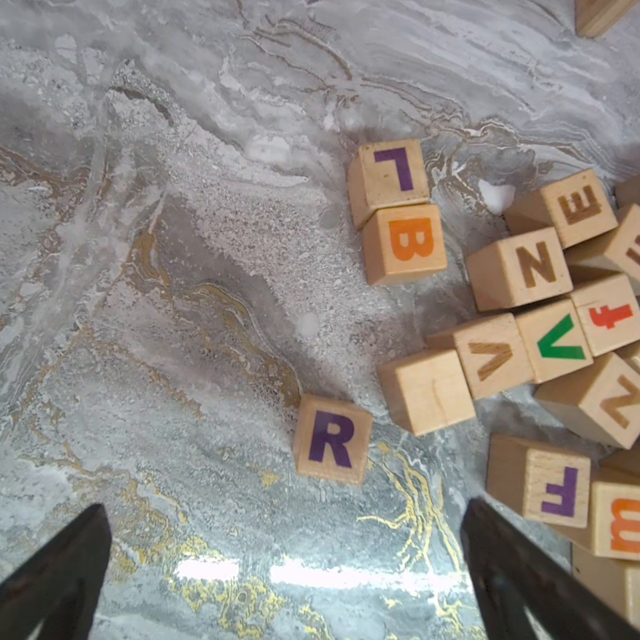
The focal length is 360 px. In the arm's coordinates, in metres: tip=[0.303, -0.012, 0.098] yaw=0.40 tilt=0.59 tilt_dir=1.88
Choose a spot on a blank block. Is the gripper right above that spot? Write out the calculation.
Blank block: at (426, 390)
Going straight down, the gripper lands at: (278, 444)
Error right in the picture ~ 0.065 m
Error up in the picture ~ 0.027 m
Picture right, in the arm's axes = (cos(yaw), sin(yaw)) = (cos(0.40), sin(0.40)) = (0.921, 0.389)
Picture up, in the arm's axes = (-sin(yaw), cos(yaw)) = (-0.389, 0.921)
Move = error right * picture right + error up * picture up = 0.065 * (0.921, 0.389) + 0.027 * (-0.389, 0.921) = (0.049, 0.050) m
New position = tip + move = (0.303, -0.012) + (0.049, 0.050) = (0.352, 0.038) m
Distance to move = sqrt(0.049**2 + 0.050**2) = 0.070 m
Lined up (within 0.02 m)? 0.070 >= 0.02, so no
